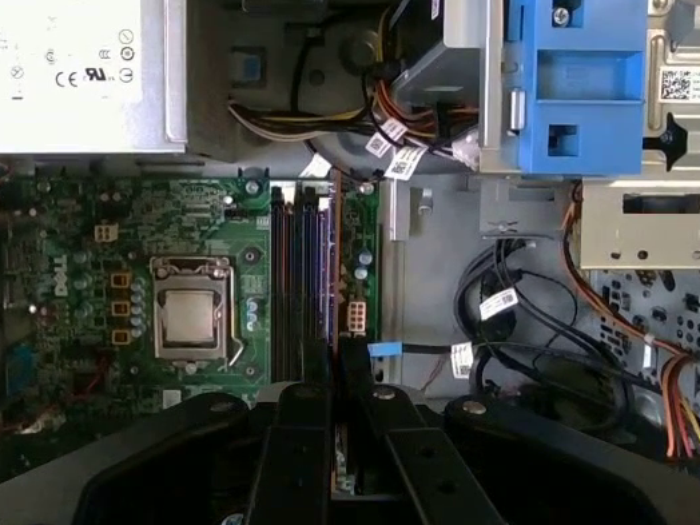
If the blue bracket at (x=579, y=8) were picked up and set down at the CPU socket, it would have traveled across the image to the left.
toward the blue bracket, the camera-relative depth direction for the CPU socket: closer
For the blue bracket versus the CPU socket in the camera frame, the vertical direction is up.
